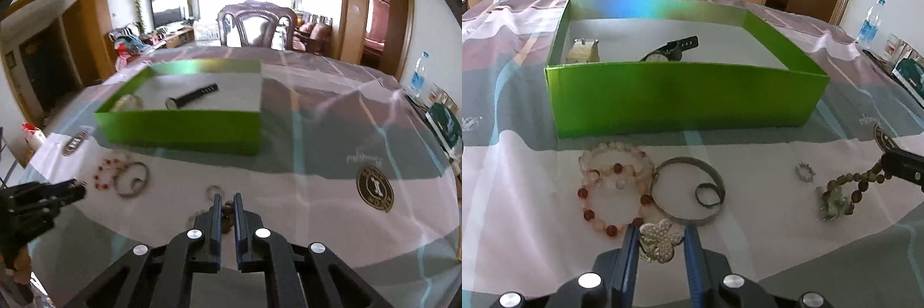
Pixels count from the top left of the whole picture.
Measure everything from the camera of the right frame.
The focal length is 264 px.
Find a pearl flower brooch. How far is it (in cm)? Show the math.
Position in the image: (660, 246)
Endpoints: (659, 221), (663, 263)
Size in the image = sqrt((663 - 659)^2 + (263 - 221)^2) = 42 px
Real size: about 2.0 cm
Depth = focal length * real size / size in the image = 264 * 2.0 / 42 = 12.6 cm
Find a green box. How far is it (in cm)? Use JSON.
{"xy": [686, 102], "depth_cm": 22.0}
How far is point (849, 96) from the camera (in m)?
0.374
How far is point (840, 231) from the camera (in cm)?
19.2
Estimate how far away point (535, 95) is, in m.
0.257
